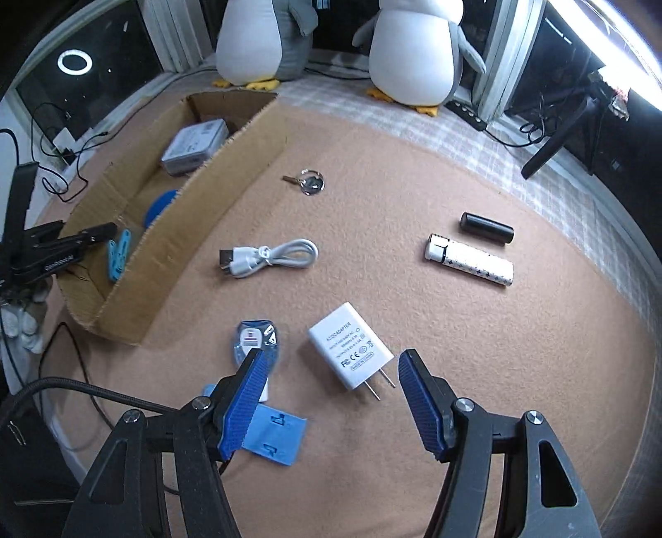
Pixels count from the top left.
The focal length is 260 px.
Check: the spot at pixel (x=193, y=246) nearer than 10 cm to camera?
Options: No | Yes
No
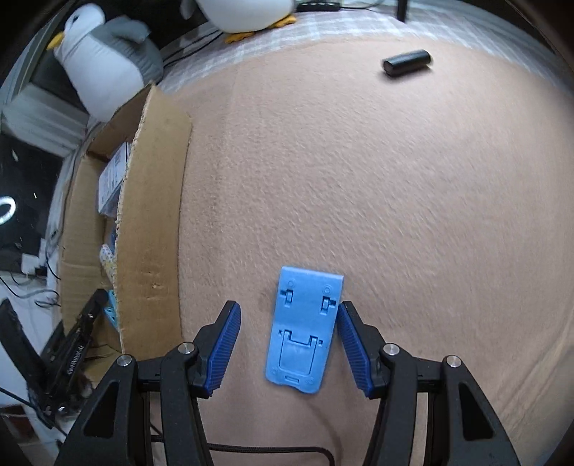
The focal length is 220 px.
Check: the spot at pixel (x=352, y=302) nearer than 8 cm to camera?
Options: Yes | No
No
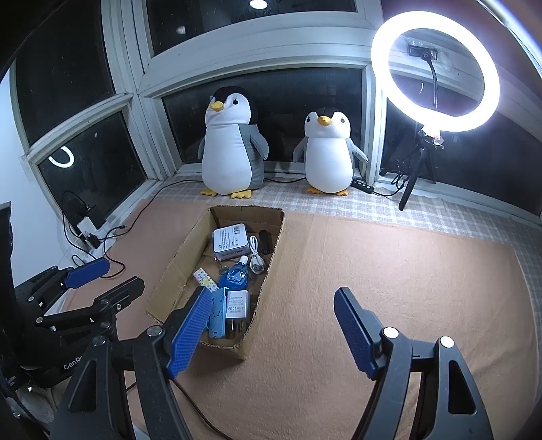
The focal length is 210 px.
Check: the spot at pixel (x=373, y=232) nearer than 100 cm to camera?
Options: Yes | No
Yes
